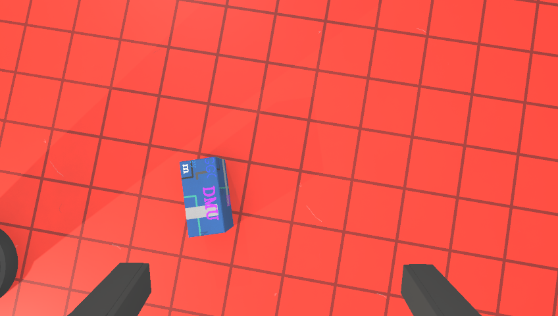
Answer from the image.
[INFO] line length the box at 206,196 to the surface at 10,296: 25.6 cm
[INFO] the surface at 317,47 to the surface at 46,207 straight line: 34.6 cm
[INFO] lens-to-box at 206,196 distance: 33.8 cm
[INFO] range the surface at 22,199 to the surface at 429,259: 44.6 cm
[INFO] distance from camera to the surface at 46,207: 39.4 cm
